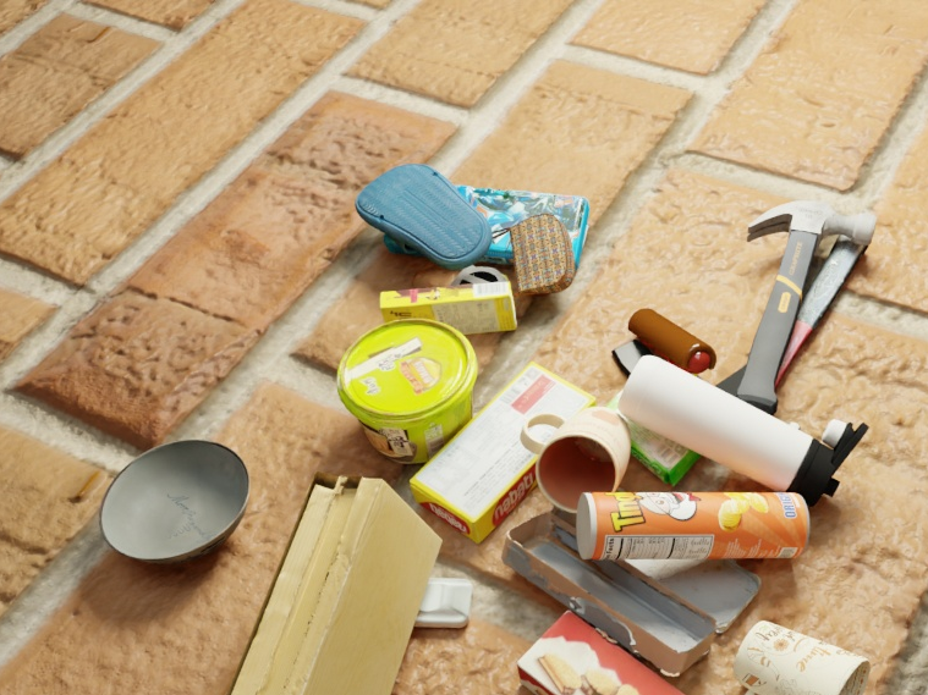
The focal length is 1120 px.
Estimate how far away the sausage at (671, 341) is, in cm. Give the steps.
Endpoints: (631, 316), (713, 367)
Real span ≈ 10.6 cm
Span in pixels = √((713 - 631)² + (367 - 316)²) = 97 px
Depth = focal length · real span / span in pixels = 1120 · 10.6 / 97 = 122.4 cm
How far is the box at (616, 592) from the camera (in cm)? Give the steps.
Endpoints: (511, 530), (706, 654)
Real span ≈ 22.1 cm
Span in pixels = √((706 - 511)² + (654 - 530)²) = 231 px
Depth = focal length · real span / span in pixels = 1120 · 22.1 / 231 = 107.2 cm
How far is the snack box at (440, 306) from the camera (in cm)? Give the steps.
Endpoints: (383, 317), (514, 305)
Real span ≈ 15.2 cm
Span in pixels = √((514 - 383)² + (317 - 305)²) = 132 px
Depth = focal length · real span / span in pixels = 1120 · 15.2 / 132 = 129.0 cm
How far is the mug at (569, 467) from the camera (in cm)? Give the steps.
Endpoints: (521, 442), (630, 442)
Real span ≈ 10.8 cm
Span in pixels = 630 - 521 = 109 px
Depth = focal length · real span / span in pixels = 1120 · 10.8 / 109 = 111.0 cm
